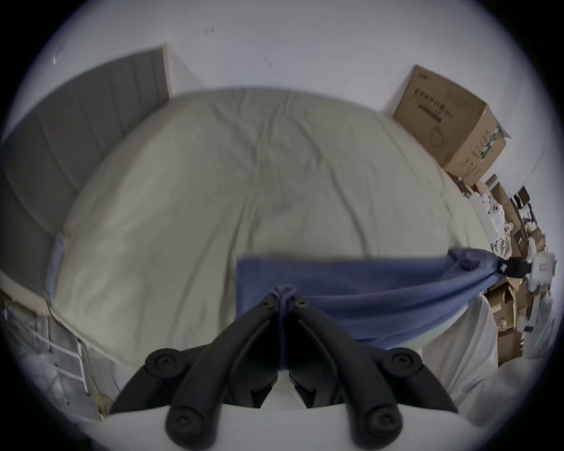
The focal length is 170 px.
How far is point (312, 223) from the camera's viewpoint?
266 millimetres

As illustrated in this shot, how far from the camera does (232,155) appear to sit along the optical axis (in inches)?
13.28

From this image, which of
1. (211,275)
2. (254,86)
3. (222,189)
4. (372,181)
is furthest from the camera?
(254,86)

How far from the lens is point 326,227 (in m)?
0.265

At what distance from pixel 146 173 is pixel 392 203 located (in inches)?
22.35

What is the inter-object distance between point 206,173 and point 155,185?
11.2cm

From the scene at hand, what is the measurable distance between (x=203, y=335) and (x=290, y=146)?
0.413 metres

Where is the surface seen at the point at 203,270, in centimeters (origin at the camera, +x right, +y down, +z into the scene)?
(-10.3, 5.8, 20.0)

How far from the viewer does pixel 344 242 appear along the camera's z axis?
25.4cm

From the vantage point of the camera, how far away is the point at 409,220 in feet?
1.008

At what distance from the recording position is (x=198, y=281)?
0.191 m

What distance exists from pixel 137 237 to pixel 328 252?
1.009 feet

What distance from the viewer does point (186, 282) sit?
187 millimetres

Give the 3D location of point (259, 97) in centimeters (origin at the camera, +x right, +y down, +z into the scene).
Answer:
(-10.1, -58.2, 60.6)

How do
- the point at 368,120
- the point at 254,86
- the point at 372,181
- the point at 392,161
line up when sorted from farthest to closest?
the point at 254,86
the point at 368,120
the point at 392,161
the point at 372,181

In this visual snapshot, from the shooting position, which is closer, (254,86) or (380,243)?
(380,243)

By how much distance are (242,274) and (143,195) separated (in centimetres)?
26.1

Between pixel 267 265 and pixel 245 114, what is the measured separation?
0.508 m

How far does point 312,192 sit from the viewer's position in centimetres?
30.3

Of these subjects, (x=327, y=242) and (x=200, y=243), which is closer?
(x=200, y=243)

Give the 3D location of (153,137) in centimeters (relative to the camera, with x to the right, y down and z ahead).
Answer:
(-40.3, -27.8, 37.3)

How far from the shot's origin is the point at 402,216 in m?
0.310

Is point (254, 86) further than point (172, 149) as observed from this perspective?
Yes
